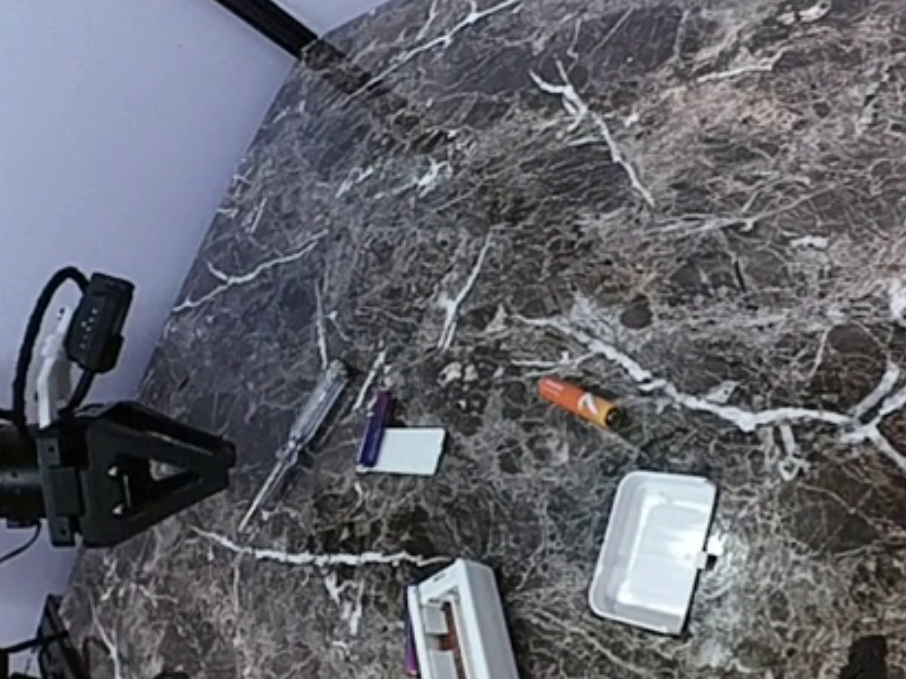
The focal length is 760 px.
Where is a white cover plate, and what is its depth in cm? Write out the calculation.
Position in the image: (660, 516)
Opposite edges: (633, 625), (674, 474)
Span in pixels = √((674 − 633)² + (625 − 474)²) = 156 px
True span ≈ 5.7 cm
Distance from the camera = focal length × true span ÷ span in pixels = 760 × 5.7 ÷ 156 = 27.8 cm
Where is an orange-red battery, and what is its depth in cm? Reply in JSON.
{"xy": [558, 391], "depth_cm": 31.8}
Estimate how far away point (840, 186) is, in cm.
27.5
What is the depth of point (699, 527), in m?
0.255
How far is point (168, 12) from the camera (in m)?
0.765
